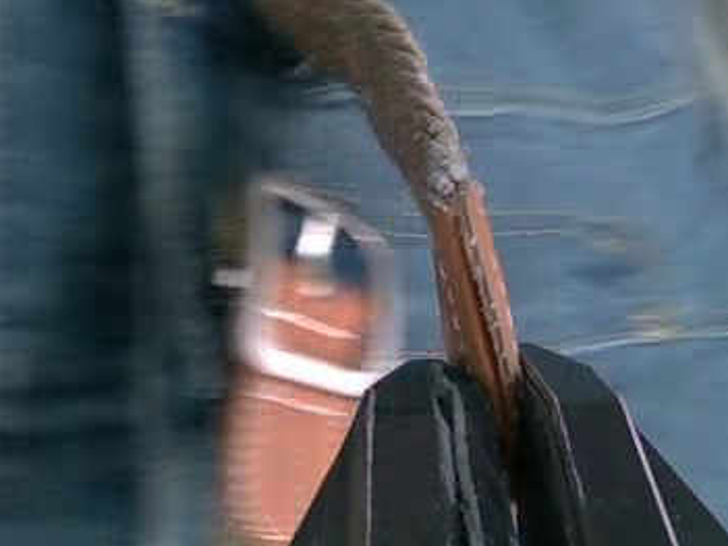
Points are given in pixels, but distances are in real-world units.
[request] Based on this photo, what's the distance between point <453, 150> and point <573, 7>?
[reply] 0.208m
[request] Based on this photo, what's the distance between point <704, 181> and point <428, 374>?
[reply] 0.233m
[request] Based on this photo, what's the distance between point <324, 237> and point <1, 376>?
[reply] 0.067m
